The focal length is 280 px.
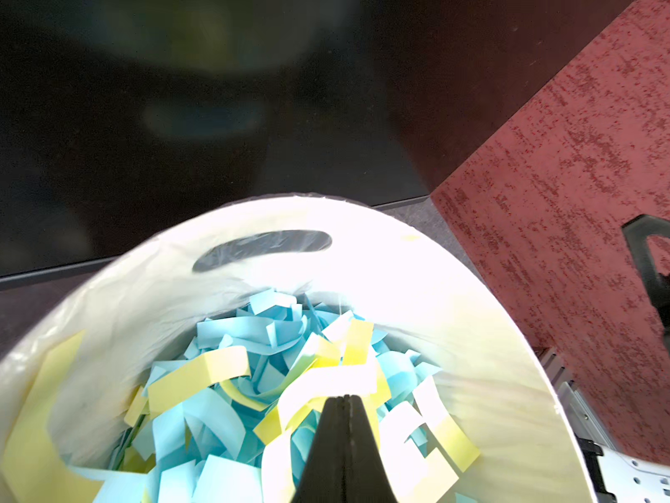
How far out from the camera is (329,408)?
3.40 inches

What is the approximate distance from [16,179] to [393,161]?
9.93 inches

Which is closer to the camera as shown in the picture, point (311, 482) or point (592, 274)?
point (311, 482)

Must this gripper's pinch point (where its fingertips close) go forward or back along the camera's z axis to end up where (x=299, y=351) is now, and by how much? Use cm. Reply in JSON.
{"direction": "forward", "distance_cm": 10.7}

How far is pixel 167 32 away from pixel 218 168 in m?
0.08

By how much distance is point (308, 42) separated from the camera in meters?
0.13

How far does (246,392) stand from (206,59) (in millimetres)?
177

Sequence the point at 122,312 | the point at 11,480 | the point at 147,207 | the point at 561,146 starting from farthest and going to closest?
the point at 561,146
the point at 147,207
the point at 122,312
the point at 11,480

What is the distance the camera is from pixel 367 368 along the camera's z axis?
0.628 feet

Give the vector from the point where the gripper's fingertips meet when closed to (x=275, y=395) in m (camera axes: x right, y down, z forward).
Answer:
(-0.041, 0.036, 0.086)

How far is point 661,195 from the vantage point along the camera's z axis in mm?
441

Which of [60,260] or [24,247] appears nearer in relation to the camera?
[24,247]

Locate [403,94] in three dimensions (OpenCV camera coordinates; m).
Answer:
(0.048, -0.103, 0.196)

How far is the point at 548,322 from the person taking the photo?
626 mm

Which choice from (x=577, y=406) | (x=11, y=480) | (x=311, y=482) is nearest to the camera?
(x=311, y=482)

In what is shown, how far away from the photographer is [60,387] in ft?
0.37

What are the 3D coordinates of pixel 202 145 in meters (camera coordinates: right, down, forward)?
(-0.072, -0.054, 0.157)

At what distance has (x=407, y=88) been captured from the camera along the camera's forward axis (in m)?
0.19

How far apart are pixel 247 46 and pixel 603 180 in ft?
2.12

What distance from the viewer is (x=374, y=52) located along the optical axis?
6.10 inches

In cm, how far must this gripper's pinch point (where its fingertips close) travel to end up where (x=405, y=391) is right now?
13.1

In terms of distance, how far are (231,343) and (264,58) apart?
17.2 centimetres

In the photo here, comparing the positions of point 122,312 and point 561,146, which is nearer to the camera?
point 122,312

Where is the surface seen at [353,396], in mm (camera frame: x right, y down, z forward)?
(6, 44, 93)

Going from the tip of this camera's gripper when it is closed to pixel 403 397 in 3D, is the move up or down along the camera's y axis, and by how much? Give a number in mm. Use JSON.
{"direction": "down", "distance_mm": 50}

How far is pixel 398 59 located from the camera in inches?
6.54

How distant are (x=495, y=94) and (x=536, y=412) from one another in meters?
0.25
